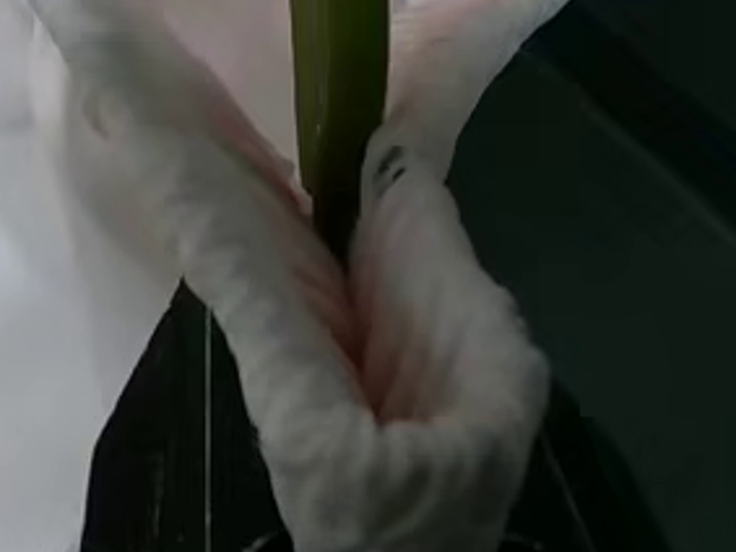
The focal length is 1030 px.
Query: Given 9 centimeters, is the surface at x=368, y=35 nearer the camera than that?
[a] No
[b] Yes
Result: [b] Yes
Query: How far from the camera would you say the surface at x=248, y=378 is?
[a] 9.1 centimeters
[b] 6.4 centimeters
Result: [b] 6.4 centimeters
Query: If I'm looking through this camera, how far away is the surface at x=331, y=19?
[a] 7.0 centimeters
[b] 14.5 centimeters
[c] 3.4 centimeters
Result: [a] 7.0 centimeters
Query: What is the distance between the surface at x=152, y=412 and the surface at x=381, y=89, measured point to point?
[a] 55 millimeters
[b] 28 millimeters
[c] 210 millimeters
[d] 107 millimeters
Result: [b] 28 millimeters
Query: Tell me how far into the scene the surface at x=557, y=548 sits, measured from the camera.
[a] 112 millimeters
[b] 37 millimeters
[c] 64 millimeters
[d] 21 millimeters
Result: [c] 64 millimeters
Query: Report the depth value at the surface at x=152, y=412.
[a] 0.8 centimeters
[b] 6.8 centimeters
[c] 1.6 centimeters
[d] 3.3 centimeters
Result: [b] 6.8 centimeters
